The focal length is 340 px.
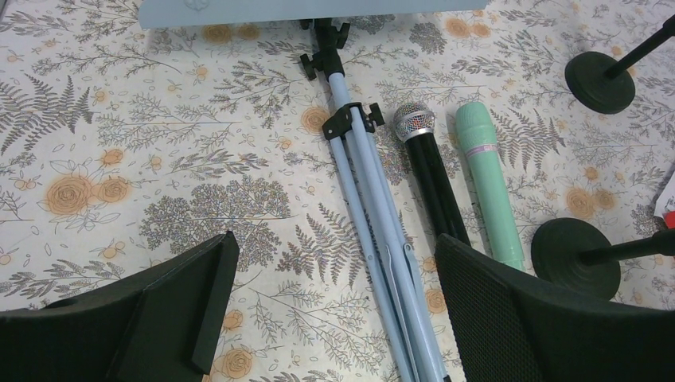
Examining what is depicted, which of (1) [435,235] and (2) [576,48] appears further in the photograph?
(2) [576,48]

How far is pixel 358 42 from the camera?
486 mm

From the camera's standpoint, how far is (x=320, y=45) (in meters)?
0.44

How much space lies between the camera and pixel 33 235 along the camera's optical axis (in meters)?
0.33

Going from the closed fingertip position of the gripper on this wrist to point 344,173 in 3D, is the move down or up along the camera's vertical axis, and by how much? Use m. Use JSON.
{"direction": "up", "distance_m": 0.042}

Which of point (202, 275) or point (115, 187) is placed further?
point (115, 187)

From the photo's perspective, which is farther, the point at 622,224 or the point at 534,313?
the point at 622,224

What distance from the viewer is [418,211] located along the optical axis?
410mm

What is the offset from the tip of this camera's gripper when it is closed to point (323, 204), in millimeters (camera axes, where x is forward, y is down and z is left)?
(244, -8, 16)

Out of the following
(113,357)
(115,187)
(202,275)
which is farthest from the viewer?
(115,187)

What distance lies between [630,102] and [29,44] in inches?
32.41

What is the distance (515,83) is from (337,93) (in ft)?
0.94

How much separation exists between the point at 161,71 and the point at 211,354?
15.82 inches

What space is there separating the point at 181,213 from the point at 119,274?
8.1cm

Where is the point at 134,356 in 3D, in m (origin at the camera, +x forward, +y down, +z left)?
(0.075, 0.036, 0.046)

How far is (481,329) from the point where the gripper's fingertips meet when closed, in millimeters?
69

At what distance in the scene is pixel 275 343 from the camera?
334 mm

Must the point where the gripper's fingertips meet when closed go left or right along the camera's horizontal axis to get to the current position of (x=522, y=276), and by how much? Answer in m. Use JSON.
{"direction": "right", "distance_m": 0.053}

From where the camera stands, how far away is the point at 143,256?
1.120ft

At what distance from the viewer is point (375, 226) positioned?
1.190 feet

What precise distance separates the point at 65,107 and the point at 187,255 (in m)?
0.39

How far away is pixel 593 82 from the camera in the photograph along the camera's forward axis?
51.4cm

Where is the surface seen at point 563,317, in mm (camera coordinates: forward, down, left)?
(63, 23, -42)

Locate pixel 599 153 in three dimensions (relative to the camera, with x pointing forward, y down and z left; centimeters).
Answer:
(49.0, -6.0, -37.8)

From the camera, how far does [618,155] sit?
49.4cm

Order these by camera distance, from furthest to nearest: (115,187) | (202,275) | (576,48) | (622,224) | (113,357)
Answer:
1. (576,48)
2. (622,224)
3. (115,187)
4. (202,275)
5. (113,357)

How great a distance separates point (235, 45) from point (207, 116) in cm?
11.3
